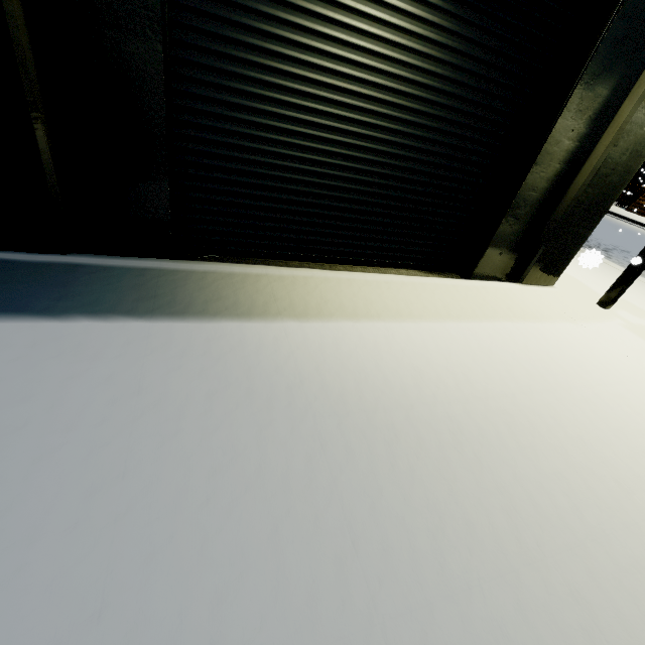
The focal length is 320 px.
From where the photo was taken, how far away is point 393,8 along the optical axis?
11.5 ft

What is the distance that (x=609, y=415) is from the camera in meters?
3.44

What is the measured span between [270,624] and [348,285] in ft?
11.7

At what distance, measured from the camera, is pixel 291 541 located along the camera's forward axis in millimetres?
1828

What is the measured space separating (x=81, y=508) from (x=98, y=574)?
1.17 ft

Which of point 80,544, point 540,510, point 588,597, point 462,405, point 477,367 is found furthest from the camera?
point 477,367

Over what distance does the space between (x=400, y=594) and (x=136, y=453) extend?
68.3 inches

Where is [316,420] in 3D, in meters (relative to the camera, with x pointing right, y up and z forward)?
(-0.04, -0.77, 2.52)

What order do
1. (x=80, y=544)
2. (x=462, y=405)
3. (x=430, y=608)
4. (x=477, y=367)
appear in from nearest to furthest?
(x=80, y=544), (x=430, y=608), (x=462, y=405), (x=477, y=367)

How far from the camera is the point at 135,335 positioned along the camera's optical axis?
2826 millimetres

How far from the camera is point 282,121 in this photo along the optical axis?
3.85 m

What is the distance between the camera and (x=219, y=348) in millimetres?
2924

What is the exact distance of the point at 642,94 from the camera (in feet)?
14.6

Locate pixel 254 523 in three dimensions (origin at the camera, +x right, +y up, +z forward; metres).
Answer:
(-0.39, -1.15, 1.85)

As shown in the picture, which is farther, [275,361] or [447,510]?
[275,361]

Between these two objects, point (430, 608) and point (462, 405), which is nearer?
point (430, 608)

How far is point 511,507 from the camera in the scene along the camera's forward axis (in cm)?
229

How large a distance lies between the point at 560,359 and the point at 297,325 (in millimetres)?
3451

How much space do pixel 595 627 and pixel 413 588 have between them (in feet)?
3.48

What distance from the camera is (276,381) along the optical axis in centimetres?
276

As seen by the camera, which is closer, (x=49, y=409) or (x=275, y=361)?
(x=49, y=409)

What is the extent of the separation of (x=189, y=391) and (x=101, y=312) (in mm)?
1263

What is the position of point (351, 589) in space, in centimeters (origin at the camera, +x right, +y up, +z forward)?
(15, -141, 171)
